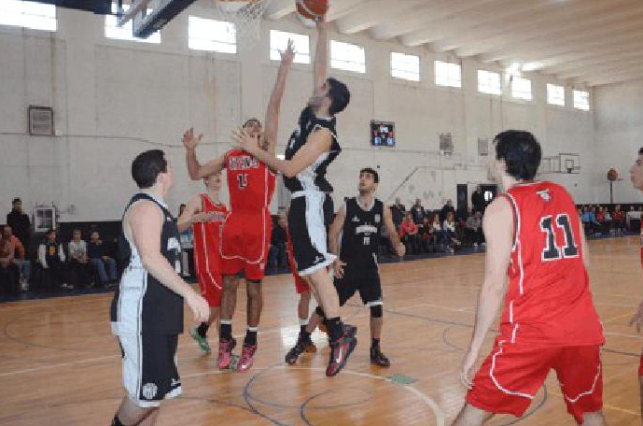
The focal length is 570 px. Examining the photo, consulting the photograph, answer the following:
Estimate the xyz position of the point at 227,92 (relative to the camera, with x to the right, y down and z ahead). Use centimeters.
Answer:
(-273, -347, 1649)

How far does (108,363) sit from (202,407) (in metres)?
1.92

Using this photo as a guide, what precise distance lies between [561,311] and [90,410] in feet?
11.5

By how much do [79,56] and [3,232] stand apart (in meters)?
4.99

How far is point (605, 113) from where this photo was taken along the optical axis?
93.6ft

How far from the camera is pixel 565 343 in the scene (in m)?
2.26

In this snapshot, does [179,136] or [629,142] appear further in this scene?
[629,142]

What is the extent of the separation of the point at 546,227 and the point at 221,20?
15476 mm

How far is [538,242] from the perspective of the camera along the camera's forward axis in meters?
2.33

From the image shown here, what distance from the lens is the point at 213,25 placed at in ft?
53.5

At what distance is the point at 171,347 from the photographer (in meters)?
2.91

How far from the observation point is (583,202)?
90.1 feet

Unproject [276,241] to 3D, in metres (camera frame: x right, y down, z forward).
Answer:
(-1.23, 0.79, 15.60)

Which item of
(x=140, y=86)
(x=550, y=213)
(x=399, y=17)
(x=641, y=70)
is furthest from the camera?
(x=641, y=70)

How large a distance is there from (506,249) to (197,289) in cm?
1022

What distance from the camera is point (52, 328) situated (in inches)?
304

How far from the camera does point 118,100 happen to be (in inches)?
581

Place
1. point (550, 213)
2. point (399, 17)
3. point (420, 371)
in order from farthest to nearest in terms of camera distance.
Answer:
point (399, 17) → point (420, 371) → point (550, 213)

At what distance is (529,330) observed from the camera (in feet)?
7.54

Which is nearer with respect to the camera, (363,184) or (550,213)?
(550,213)

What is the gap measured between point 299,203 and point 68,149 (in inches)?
462

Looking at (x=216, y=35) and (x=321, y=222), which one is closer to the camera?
(x=321, y=222)

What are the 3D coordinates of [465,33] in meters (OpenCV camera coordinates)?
(4.94, -6.17, 19.58)
